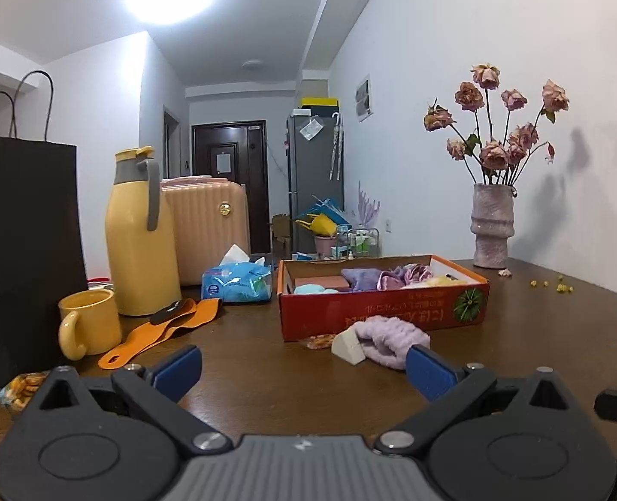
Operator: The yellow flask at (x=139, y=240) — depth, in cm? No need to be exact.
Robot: 50 centimetres
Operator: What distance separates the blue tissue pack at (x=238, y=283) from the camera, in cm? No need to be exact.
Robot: 58 centimetres
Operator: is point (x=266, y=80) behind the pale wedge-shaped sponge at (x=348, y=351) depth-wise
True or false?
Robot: true
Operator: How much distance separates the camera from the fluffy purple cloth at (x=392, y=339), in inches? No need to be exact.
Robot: 13 inches
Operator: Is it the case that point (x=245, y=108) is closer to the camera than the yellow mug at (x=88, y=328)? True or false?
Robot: false
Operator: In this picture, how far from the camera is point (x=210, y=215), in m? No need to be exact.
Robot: 0.67 metres
